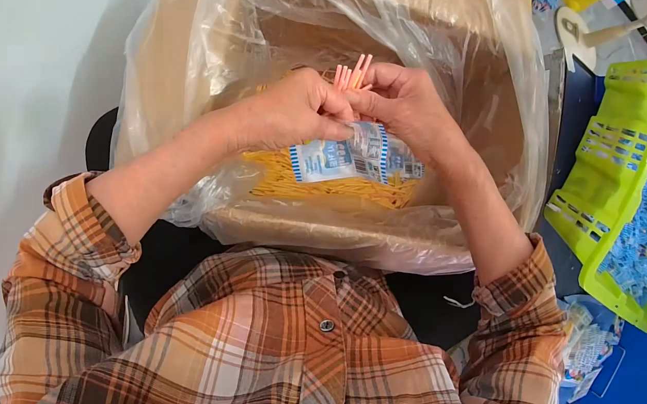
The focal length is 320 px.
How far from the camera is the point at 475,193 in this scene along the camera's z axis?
0.874 feet

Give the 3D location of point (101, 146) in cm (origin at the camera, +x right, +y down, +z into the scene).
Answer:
(-28.7, -6.9, 33.6)

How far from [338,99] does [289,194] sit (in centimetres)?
26.4

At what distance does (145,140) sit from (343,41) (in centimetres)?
32.4

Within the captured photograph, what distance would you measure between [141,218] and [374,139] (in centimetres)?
21.7

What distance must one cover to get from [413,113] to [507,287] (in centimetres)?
18.6

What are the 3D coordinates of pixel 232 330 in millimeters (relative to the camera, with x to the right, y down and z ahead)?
(-66, 97, 218)

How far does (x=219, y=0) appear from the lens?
253 millimetres

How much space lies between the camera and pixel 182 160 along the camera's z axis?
229 mm

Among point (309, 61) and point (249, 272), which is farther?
point (309, 61)

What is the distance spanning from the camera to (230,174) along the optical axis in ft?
1.067

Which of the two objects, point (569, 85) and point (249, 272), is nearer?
point (249, 272)

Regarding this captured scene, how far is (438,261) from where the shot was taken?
0.343 m

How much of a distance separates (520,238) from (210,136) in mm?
295

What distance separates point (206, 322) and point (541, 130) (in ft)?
1.304

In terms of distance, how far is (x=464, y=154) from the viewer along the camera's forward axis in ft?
0.864

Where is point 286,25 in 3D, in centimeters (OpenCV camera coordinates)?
(-4.3, -22.2, 35.4)

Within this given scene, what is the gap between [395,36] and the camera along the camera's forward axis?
324 millimetres

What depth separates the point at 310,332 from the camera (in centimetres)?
24.8

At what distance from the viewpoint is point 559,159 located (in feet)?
1.300
